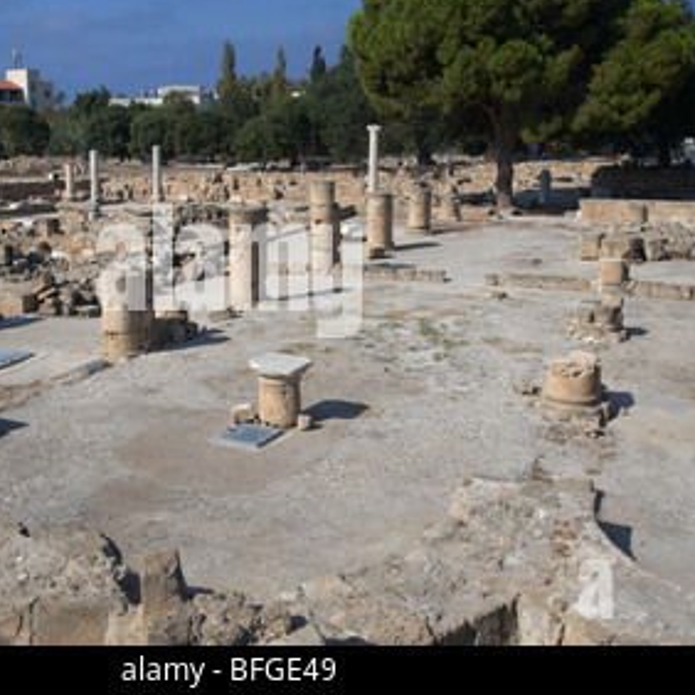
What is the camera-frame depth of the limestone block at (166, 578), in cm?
448.4
